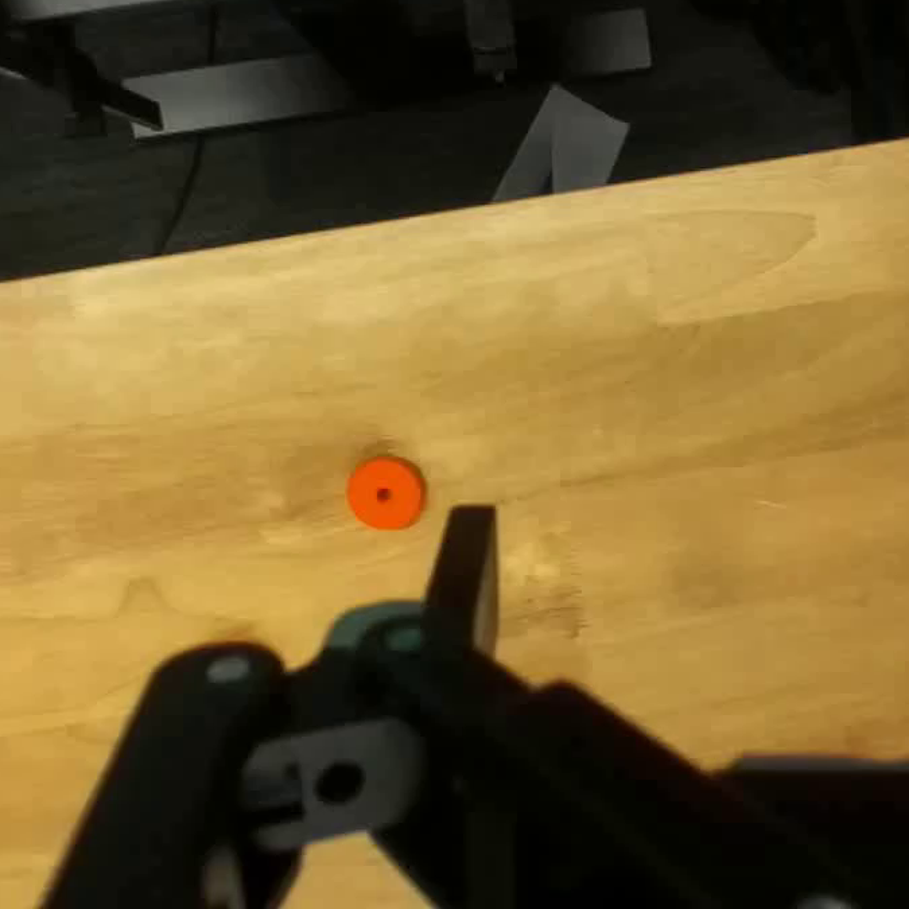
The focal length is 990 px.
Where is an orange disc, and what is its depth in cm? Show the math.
Position in the image: (388, 489)
Endpoints: (346, 492), (424, 492)
Size in the image = 424 - 346 = 78 px
True size ≈ 3.9 cm
Depth = focal length * true size / size in the image = 990 * 3.9 / 78 = 49.5 cm
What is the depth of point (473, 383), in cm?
49.2
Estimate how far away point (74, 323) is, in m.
0.48
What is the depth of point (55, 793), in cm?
51.9
